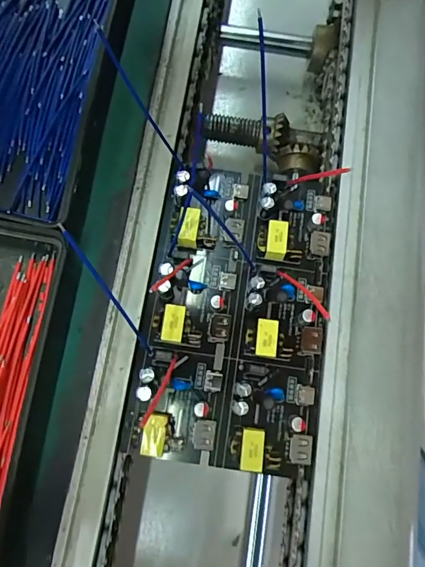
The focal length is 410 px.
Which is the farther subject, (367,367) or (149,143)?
(149,143)

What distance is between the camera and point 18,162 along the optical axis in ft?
0.677

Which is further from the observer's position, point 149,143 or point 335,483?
point 149,143

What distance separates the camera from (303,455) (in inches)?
7.66

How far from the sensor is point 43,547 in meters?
0.176

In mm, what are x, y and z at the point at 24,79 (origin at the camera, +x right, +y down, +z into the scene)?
(-95, -103, 211)

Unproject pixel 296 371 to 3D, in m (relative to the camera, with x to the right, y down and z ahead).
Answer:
(0.043, 0.045, 0.211)

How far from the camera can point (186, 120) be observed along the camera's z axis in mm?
244

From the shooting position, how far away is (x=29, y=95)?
0.210m

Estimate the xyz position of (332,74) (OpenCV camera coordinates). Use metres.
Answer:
(0.084, -0.146, 0.290)

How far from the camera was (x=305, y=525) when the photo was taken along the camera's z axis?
0.635 ft

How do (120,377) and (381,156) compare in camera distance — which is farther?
(381,156)

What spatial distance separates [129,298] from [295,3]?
35.0 cm

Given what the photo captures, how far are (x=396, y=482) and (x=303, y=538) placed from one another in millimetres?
50

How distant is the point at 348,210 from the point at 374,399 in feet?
0.327

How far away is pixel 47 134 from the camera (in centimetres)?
21.0

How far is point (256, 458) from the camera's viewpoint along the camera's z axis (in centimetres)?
18.7

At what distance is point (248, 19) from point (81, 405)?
1.218 feet

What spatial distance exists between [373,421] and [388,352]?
0.034 m

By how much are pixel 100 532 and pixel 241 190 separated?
0.184 metres

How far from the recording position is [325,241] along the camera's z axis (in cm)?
22.0
